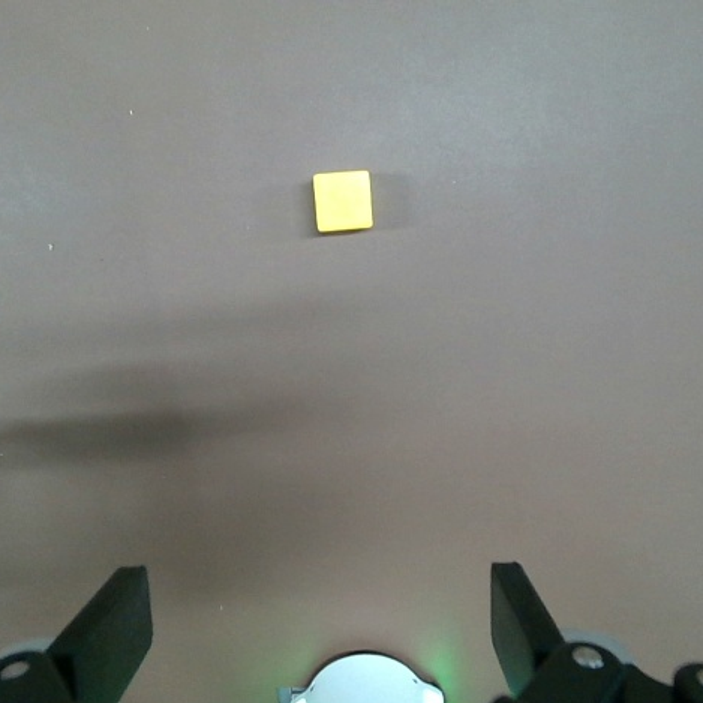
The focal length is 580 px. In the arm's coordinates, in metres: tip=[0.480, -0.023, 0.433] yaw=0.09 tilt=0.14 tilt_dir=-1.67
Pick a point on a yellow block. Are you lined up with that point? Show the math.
Yellow block: at (344, 194)
Where the gripper would land: (355, 312)
Gap right in the image ~ -0.008 m
Gap up in the image ~ 0.114 m
Image right, in the arm's axes = (cos(yaw), sin(yaw)) = (cos(0.09), sin(0.09)) = (0.996, 0.090)
Image up, in the arm's axes = (-sin(yaw), cos(yaw)) = (-0.090, 0.996)
Move = gap right * image right + gap up * image up = -0.008 * (0.996, 0.090) + 0.114 * (-0.090, 0.996) = (-0.018, 0.113) m
Target = tip + move = (0.480, -0.023) + (-0.018, 0.113) = (0.462, 0.090) m
Length of the move = sqrt((-0.018)**2 + 0.113**2) = 0.114 m
Lined up (within 0.02 m)? 0.114 >= 0.02, so no
